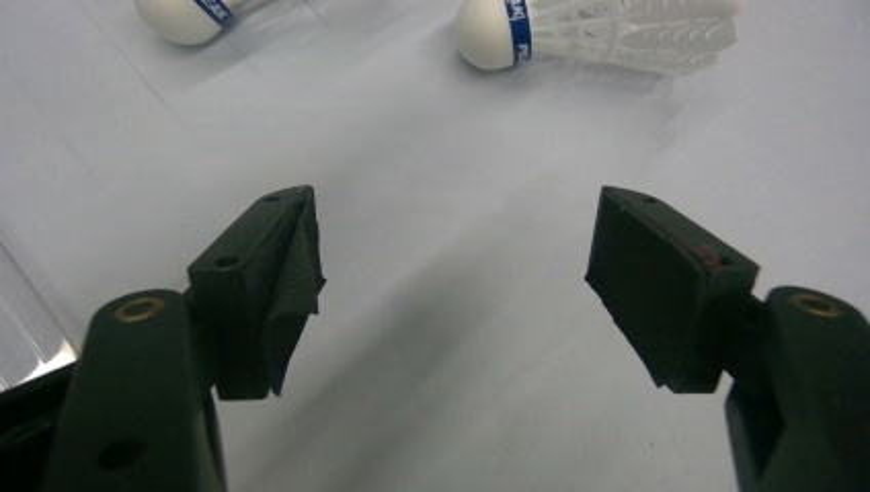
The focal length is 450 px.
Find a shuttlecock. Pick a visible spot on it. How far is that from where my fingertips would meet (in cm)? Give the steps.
Where the fingertips would meet: pixel (454, 227), depth: about 10.8 cm
Shuttlecock: pixel (663, 35), depth: about 13.3 cm
Forward = object depth - fingertip depth = 13.3 - 10.8 = 2.5 cm
Right of the fingertips: about 6.4 cm
Down from the fingertips: about -5.9 cm
Straight-line distance = sqrt(forward^2 + right^2 + down^2) = sqrt(2.5^2 + 6.4^2 + (-5.9)^2) = 9.1 cm
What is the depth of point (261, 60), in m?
0.154
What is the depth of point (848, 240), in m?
0.159
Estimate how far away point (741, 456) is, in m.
0.067
